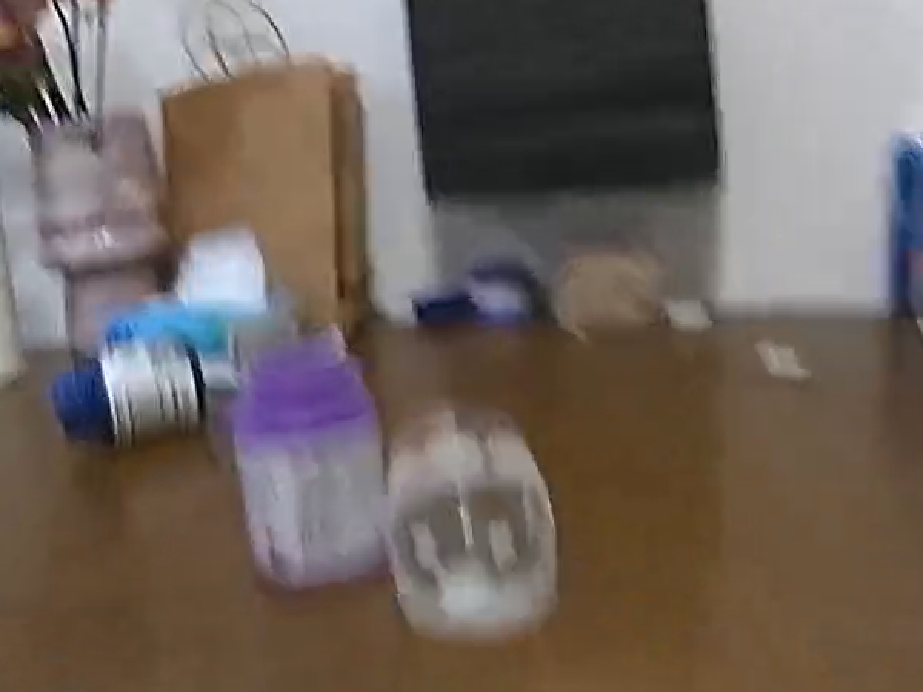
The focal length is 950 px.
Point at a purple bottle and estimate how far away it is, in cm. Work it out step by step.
Location: (309, 426)
Edge pixels: (292, 346), (331, 581)
Span in the image = sqrt((331 - 292)^2 + (581 - 346)^2) = 238 px
Real span: about 10.1 cm
Distance from the camera = focal length * real span / span in the image = 950 * 10.1 / 238 = 40.3 cm
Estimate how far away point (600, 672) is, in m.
0.328
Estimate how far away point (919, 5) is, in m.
0.712
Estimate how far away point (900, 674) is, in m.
0.301
